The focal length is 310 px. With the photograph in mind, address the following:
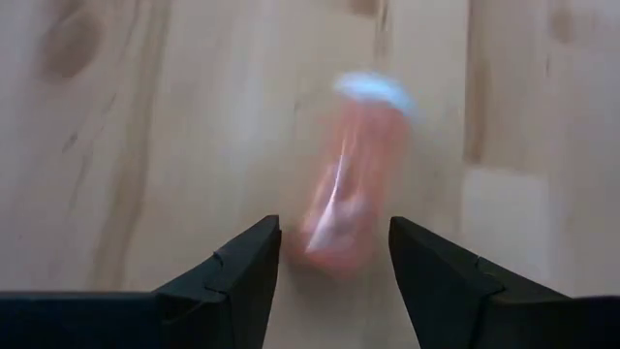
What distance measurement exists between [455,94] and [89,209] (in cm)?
15.2

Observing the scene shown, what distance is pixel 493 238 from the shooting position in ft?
0.438

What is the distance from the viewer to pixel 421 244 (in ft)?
0.272

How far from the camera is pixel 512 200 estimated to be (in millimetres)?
138

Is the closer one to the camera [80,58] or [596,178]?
[80,58]

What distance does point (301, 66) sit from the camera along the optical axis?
0.127 meters

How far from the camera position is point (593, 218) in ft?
0.476

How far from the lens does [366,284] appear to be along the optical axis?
12.1 cm

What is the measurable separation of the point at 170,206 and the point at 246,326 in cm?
6.1

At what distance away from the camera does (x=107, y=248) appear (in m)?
0.105

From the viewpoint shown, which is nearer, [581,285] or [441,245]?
[441,245]

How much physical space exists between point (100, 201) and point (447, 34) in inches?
6.19

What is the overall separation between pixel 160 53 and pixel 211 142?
3.9 cm

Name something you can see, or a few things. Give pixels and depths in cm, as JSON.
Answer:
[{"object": "red-pink medicine bottle", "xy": [345, 184], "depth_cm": 12.2}]

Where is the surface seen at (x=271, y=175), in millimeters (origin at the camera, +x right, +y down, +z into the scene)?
(-15, 0, 119)

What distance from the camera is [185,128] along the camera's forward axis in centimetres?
11.5

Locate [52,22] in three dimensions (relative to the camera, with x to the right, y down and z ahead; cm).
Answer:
(-9.3, -5.5, 11.1)

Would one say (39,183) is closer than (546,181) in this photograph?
Yes
